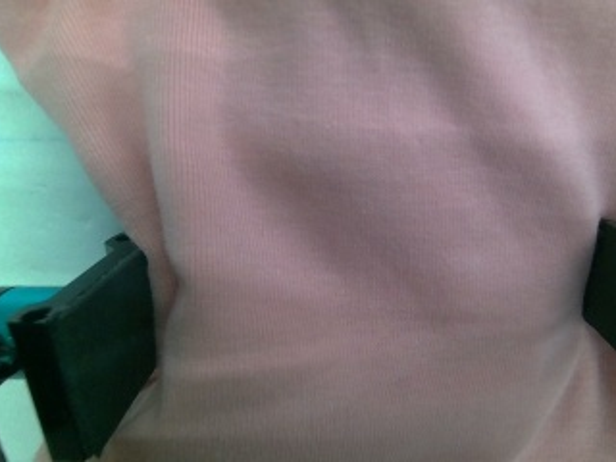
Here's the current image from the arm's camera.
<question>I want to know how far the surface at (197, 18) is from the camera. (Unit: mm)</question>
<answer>approx. 73 mm</answer>
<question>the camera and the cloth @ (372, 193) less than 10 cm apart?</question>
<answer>yep</answer>
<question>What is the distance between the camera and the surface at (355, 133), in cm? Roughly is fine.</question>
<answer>approx. 8 cm</answer>
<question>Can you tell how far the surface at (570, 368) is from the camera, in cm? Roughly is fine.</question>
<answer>approx. 9 cm</answer>
